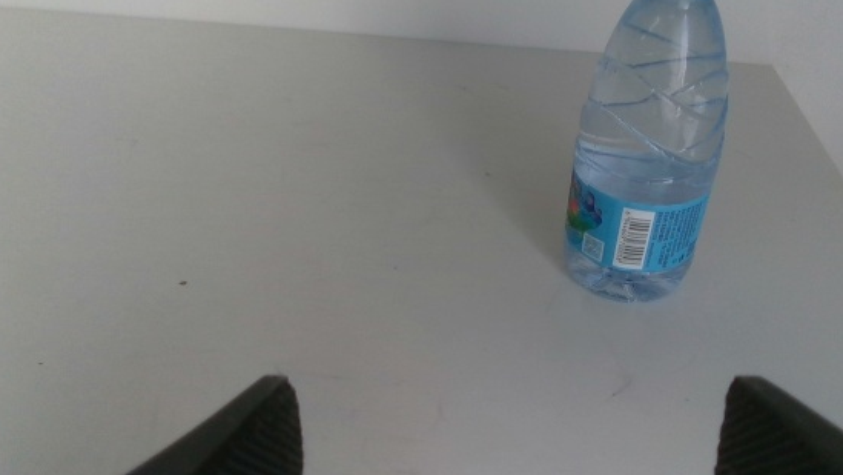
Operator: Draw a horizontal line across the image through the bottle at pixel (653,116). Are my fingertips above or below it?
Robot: The fingertips appear below the bottle at pixel (653,116) in the image.
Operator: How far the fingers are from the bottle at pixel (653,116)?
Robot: I estimate 19.3cm.
